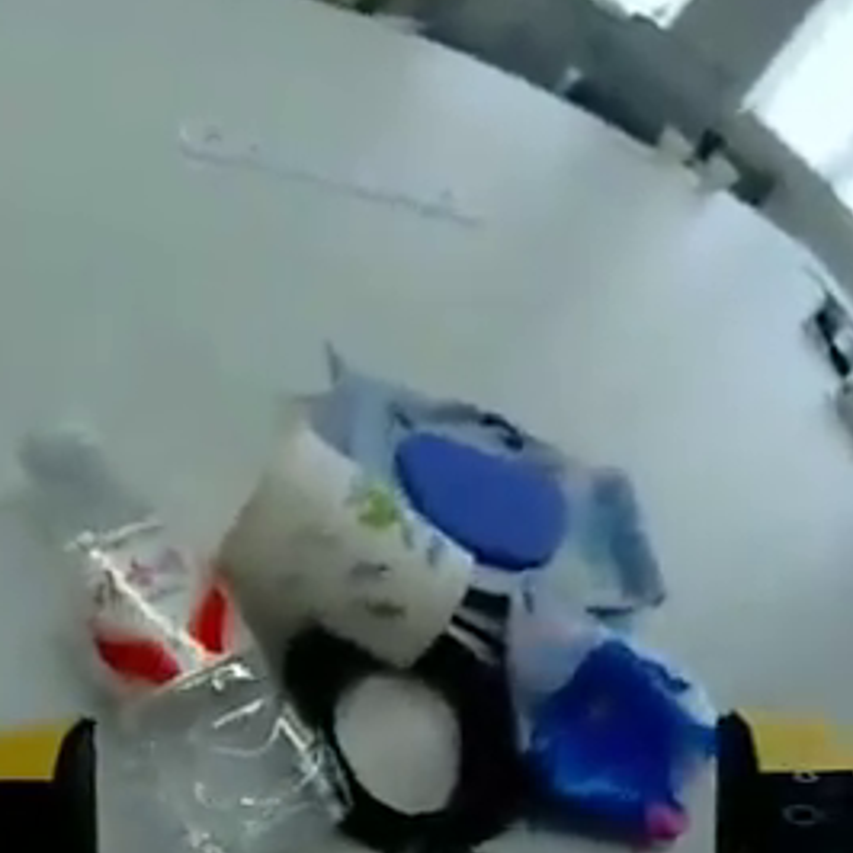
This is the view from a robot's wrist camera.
Suppose the camera faces due south. Is the blue disc on the east or west side of the white paper cup?
west
Under the rule 'ignore the white paper cup unless it is the nearer of it and the blue disc to the lens', is the white paper cup ignored?
no
In this photo, which edge of the blue disc faces toward the white paper cup: right or left?
left
